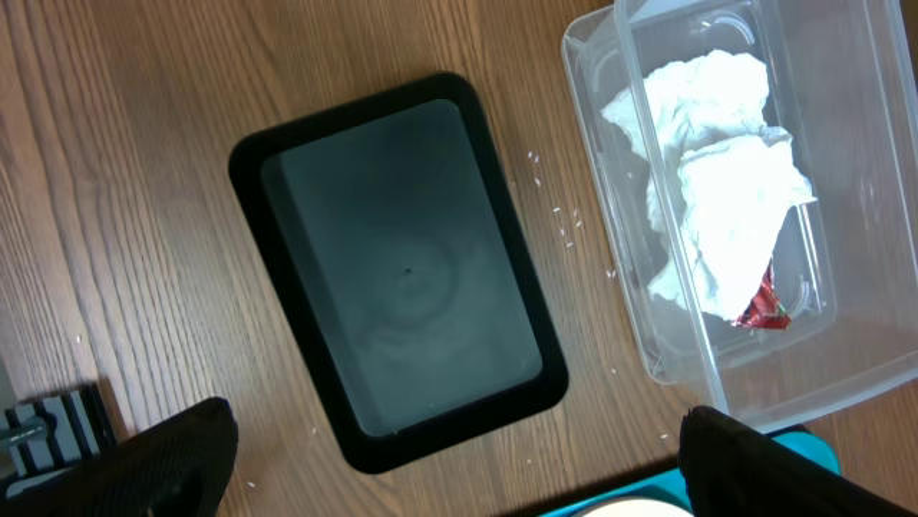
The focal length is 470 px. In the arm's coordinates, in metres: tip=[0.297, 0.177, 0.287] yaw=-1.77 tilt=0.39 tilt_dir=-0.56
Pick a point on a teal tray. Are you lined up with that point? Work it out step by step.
Teal tray: pixel (661, 487)
Going straight down, the gripper lands at: (408, 267)
Error right in the image ~ 0.232 m
Error up in the image ~ -0.205 m
Image right, in the arm's axes = (cos(yaw), sin(yaw)) = (cos(-1.77), sin(-1.77)) = (-0.198, -0.980)
Image up, in the arm's axes = (-sin(yaw), cos(yaw)) = (0.980, -0.198)
Move = error right * image right + error up * image up = 0.232 * (-0.198, -0.980) + (-0.205) * (0.980, -0.198) = (-0.247, -0.187) m
Target = tip + move = (0.297, 0.177) + (-0.247, -0.187) = (0.050, -0.010) m
Distance to move = sqrt((-0.247)**2 + (-0.187)**2) = 0.310 m
Lined up (within 0.02 m)? 0.310 >= 0.02, so no
